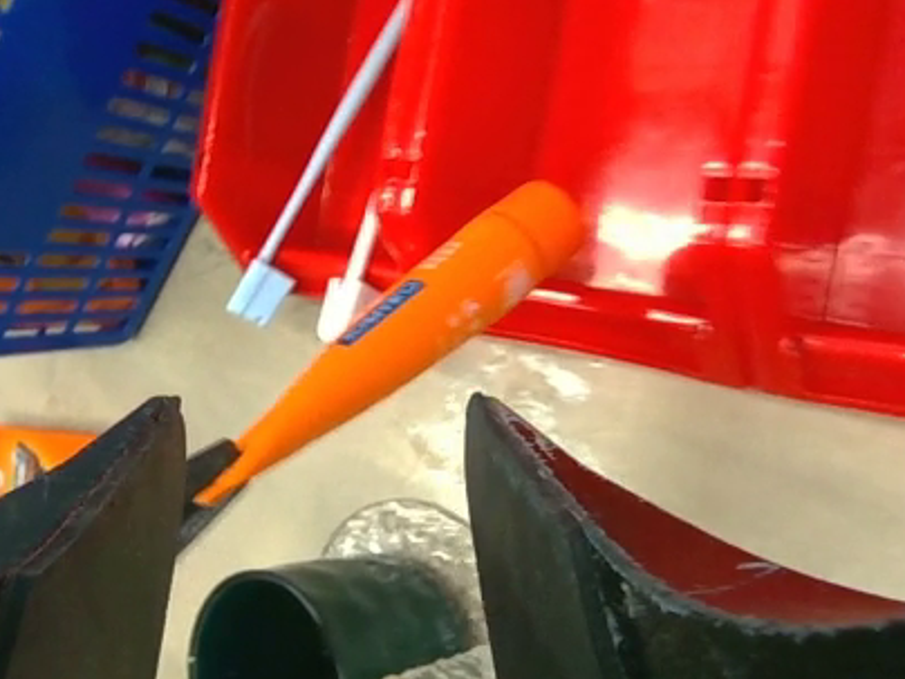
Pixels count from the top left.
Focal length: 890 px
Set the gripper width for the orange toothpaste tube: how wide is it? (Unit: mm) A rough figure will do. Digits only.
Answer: 23
